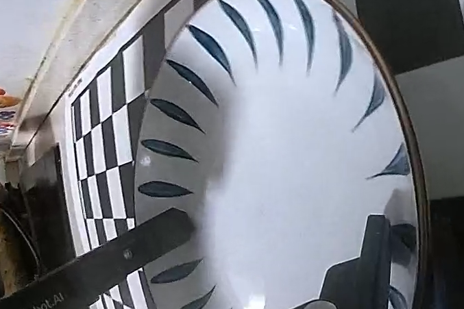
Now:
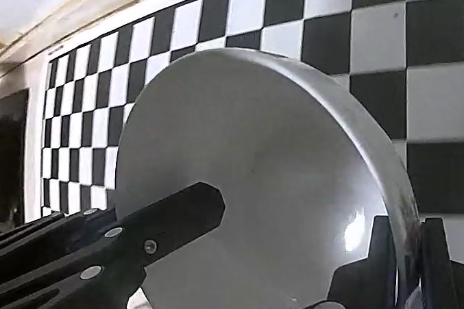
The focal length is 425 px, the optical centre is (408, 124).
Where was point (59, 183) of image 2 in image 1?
hidden
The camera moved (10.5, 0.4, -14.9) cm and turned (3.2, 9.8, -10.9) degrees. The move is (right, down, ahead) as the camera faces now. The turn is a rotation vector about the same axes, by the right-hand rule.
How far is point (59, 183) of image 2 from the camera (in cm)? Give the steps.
In image 1: hidden, so can't triangulate
Depth by eye ≈ 40.8 cm
